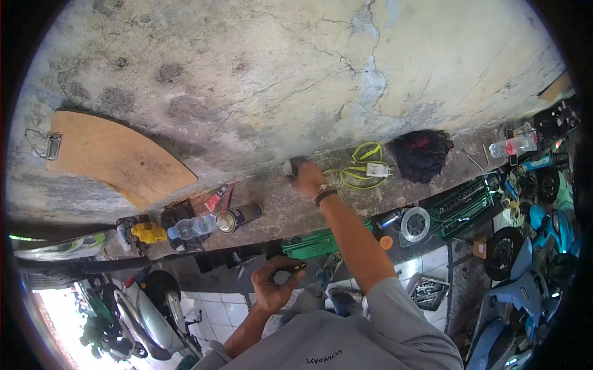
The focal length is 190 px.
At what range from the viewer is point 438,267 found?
1130 mm

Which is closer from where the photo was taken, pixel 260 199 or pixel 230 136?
pixel 230 136

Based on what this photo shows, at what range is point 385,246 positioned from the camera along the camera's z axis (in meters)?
1.118

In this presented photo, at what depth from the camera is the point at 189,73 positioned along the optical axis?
16.8cm

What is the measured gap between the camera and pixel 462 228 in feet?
3.173

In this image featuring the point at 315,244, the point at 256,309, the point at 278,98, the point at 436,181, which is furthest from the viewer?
the point at 315,244

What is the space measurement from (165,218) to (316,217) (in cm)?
66.6

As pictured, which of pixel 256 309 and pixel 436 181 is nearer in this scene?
pixel 256 309

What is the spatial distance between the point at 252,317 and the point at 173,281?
1.807 metres

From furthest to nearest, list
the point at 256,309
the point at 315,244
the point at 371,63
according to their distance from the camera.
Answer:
the point at 315,244
the point at 256,309
the point at 371,63

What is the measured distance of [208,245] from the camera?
687 mm

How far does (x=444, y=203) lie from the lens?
3.293 feet

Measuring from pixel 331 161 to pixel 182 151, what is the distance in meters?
0.436

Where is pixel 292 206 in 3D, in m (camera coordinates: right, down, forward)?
(-0.017, 0.078, 0.625)

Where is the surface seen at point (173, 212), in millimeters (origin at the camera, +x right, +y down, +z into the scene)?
(-549, 128, 699)

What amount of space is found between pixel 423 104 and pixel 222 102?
397 millimetres

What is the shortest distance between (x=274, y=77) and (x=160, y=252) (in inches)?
39.31

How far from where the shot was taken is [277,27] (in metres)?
0.145

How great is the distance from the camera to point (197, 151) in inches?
14.83

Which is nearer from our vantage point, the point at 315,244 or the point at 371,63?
the point at 371,63

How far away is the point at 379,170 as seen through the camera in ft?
1.801

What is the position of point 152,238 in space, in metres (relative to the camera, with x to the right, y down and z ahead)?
(-0.663, 0.252, 0.649)

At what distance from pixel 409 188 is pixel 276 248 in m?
0.925
